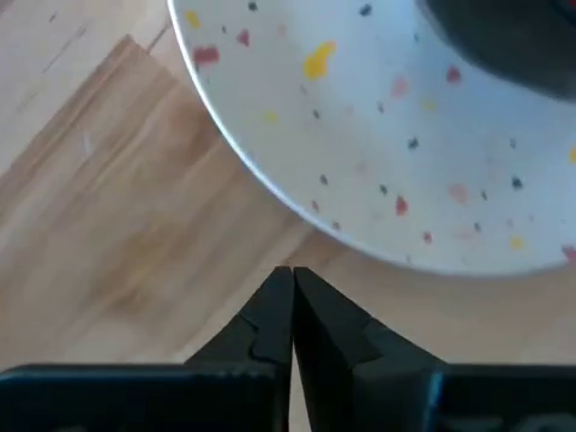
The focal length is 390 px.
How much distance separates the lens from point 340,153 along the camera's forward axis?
0.12 metres

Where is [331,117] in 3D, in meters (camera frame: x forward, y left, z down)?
(0.120, -0.013, -0.030)

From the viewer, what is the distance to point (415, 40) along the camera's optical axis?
0.416 feet

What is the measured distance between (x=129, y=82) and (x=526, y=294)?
0.16m

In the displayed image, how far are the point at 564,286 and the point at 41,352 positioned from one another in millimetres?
193

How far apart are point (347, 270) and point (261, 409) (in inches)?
4.22

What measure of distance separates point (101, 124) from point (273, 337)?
97 millimetres

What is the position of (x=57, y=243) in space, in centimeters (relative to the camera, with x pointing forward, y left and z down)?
(12.5, 7.8, 0.9)

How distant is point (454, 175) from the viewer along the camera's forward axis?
12.7 centimetres

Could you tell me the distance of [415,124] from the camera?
126 millimetres

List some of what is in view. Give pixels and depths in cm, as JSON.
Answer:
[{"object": "round cream plate", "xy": [405, 157], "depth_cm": 12.4}]

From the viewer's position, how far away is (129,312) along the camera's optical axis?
131 mm

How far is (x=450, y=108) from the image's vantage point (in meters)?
0.13

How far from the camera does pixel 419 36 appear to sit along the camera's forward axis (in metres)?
0.13

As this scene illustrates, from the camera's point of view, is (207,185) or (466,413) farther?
(207,185)

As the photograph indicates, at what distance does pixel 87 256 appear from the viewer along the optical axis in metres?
0.13

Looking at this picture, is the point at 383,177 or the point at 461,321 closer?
the point at 383,177
